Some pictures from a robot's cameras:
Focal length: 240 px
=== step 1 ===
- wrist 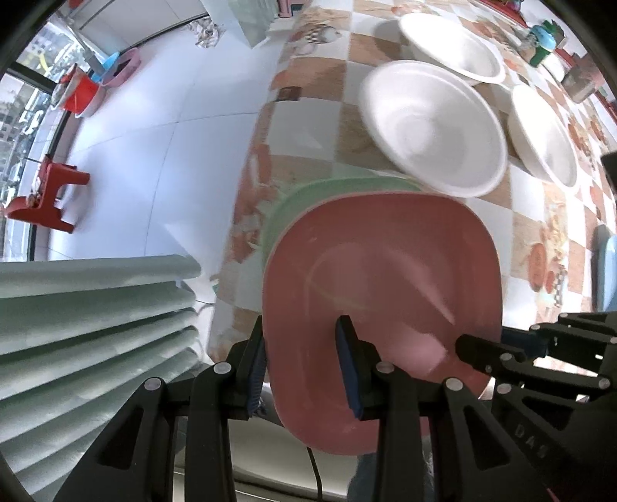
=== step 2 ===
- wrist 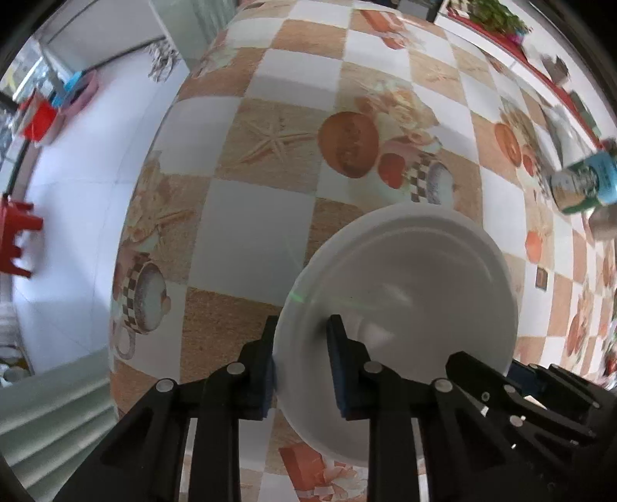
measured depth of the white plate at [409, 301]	13.2 cm
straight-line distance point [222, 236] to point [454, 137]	19.7 cm
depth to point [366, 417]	6.5 cm
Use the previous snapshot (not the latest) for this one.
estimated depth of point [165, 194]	76.9 cm
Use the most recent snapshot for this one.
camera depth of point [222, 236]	14.0 cm
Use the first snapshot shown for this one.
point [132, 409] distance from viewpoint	5.0 cm
